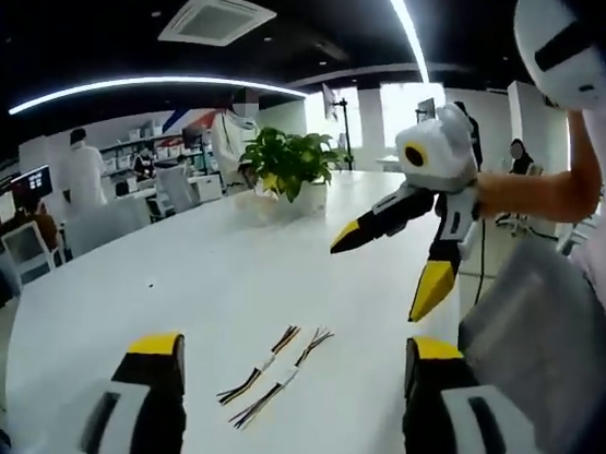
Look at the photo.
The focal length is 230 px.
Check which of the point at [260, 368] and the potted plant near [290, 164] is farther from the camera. potted plant near [290, 164]
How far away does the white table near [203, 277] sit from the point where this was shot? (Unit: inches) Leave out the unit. 19.0
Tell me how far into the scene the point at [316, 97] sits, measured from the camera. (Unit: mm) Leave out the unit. 5151
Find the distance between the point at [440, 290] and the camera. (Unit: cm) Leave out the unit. 15.1
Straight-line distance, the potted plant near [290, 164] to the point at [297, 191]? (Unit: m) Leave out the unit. 0.093
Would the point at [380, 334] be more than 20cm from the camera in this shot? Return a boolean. True
